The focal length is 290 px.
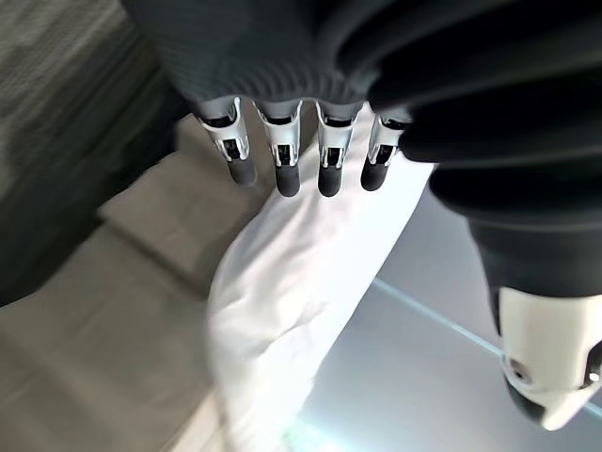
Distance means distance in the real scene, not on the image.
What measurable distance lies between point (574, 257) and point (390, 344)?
116.5 centimetres

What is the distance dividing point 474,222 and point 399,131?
4.9cm

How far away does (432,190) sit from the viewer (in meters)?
0.086

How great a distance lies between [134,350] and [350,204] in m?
0.412

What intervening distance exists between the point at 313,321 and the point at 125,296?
0.313 meters

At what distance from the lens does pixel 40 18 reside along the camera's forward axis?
0.462 metres

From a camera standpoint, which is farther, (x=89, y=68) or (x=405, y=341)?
(x=405, y=341)

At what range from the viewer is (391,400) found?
1.109 metres

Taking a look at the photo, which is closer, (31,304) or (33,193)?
(31,304)

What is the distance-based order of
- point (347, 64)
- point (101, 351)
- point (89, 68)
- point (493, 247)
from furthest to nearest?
point (89, 68), point (101, 351), point (493, 247), point (347, 64)

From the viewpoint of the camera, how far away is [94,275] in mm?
497

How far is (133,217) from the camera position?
0.497 metres

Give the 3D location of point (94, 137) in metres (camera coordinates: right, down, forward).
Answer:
(-0.440, -0.217, 0.611)

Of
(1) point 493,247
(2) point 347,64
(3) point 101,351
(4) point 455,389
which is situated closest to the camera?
(2) point 347,64

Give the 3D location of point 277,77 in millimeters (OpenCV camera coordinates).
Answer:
(-7, -39, 71)

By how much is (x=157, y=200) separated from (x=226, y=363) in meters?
0.294

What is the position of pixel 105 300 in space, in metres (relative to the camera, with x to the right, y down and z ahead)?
(-0.331, 0.095, 0.486)

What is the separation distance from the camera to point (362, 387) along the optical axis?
111.7 centimetres

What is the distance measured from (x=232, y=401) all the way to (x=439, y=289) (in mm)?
981

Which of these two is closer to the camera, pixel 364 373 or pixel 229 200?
pixel 229 200

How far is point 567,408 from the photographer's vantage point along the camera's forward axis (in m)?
0.124

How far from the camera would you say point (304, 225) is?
453 mm

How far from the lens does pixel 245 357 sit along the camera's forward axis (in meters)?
0.441
